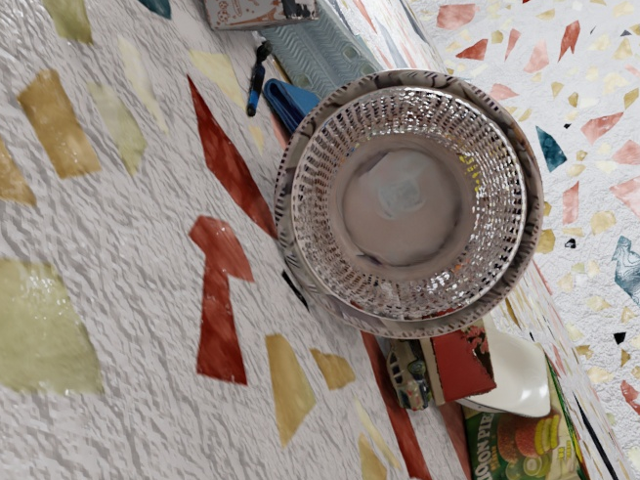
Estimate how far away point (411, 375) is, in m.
0.832
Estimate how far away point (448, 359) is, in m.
0.881
